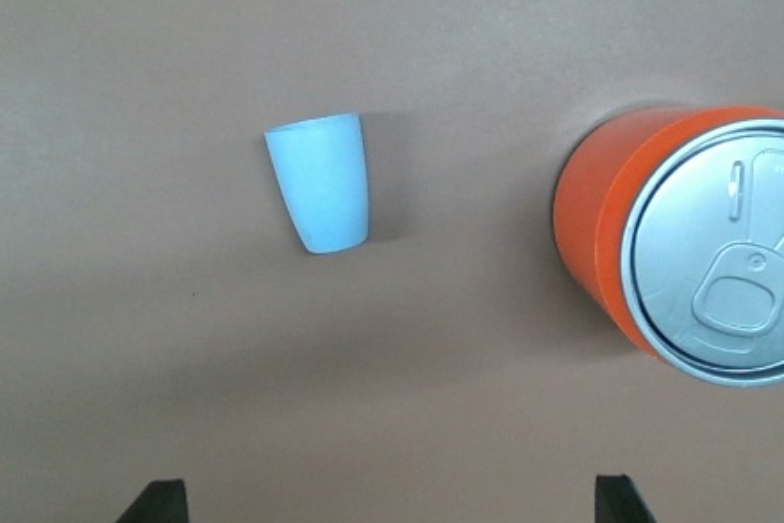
### If you rotated the image a half turn, which side of the orange can at pixel [722, 243] would the cup at pixel [320, 184] be on, left or right?
right

### Were the wrist camera rolled upside down about its lens axis, would the cup at pixel [320, 184] show up to the left or right of the orange can at pixel [722, 243]?
right

